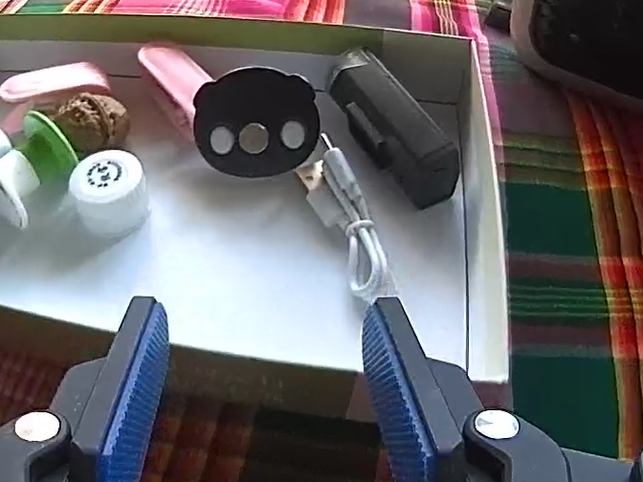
Perspective aside, which is larger in reality, the black disc or the white cap at pixel (108, 190)? Return JSON.
Answer: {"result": "black disc"}
Fingers open to 1.4 centimetres. Is the black block at pixel (398, 125) too wide for them? Return JSON.
Answer: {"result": true}
in this photo, which way does the black disc have to slide to end up at the white cap at pixel (108, 190): right or left? Return JSON.
Answer: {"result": "left"}
For the black block at pixel (398, 125), the stationary target, which direction must the white cap at pixel (108, 190) be moved horizontally in the image? Return JSON.
Answer: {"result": "right"}
